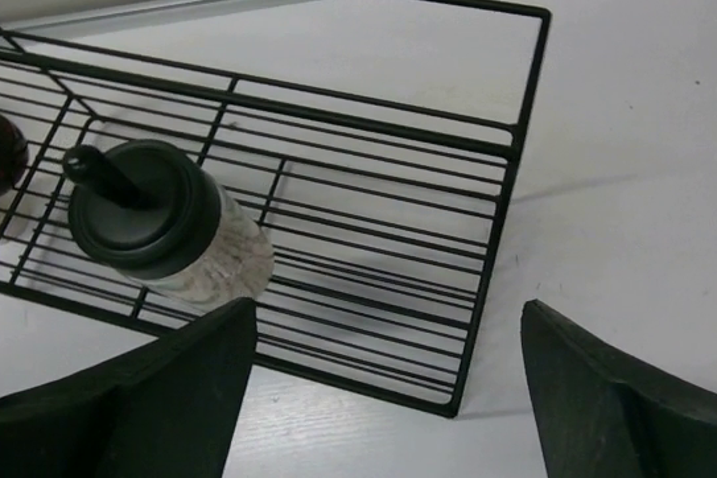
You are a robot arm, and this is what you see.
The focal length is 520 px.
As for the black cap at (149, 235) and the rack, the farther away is the rack.
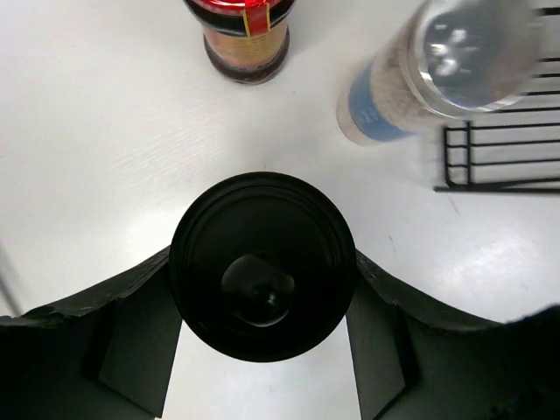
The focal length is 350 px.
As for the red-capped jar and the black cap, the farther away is the red-capped jar.
